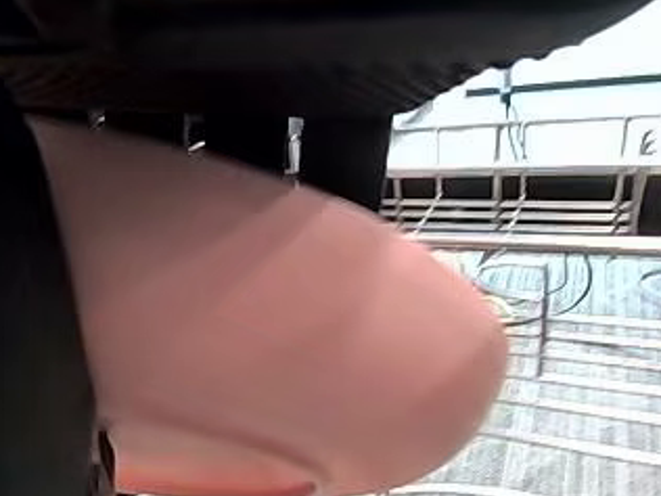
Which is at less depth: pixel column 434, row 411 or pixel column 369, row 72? Looking at pixel column 434, row 411 and pixel column 369, row 72, what sits nearer the lens is pixel column 369, row 72.
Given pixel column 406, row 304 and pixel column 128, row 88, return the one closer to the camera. For pixel column 406, row 304 versus pixel column 128, row 88, closer to the camera is pixel column 128, row 88.
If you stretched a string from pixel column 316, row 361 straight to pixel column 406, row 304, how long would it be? The straight-line distance between pixel column 316, row 361 and pixel column 406, row 304 is 1.5 cm.
